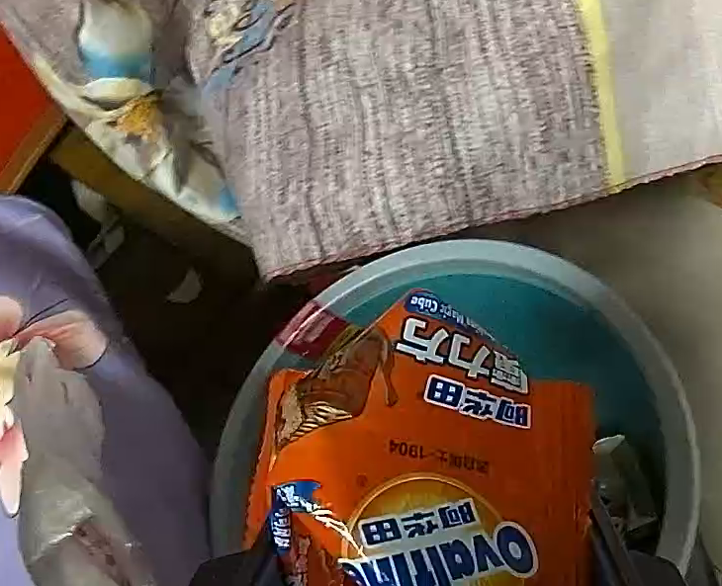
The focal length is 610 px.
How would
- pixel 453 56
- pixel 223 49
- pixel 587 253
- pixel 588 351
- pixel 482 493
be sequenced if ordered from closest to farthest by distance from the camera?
pixel 482 493, pixel 588 351, pixel 453 56, pixel 223 49, pixel 587 253

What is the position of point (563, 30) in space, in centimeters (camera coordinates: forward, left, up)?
(27.6, -9.8, 13.6)

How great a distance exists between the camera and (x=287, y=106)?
0.358 metres

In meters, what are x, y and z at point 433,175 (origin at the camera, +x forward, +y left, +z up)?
(0.307, -0.036, 0.061)

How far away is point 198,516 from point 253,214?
17.8 cm

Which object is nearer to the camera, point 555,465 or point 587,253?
point 555,465

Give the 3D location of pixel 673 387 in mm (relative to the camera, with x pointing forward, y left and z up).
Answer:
(206, -117, -34)

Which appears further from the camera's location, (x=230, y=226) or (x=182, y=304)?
(x=182, y=304)

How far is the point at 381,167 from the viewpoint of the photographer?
1.043 feet

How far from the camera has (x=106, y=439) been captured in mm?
299

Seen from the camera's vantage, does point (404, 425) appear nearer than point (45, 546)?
Yes

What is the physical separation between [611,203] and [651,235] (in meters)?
0.078

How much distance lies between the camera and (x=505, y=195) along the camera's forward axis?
308 mm

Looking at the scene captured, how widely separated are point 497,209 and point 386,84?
0.092 m

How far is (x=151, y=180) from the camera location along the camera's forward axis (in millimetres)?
538

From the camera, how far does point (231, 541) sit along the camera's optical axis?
0.282 metres

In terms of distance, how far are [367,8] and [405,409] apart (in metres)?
0.302

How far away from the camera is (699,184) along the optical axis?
66.4 centimetres

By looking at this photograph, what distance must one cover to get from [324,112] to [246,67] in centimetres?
9.3

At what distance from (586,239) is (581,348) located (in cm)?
52.3

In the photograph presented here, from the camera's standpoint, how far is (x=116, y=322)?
0.419 m

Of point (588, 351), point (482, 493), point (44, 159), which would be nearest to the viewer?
point (482, 493)

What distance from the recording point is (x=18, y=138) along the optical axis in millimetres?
590
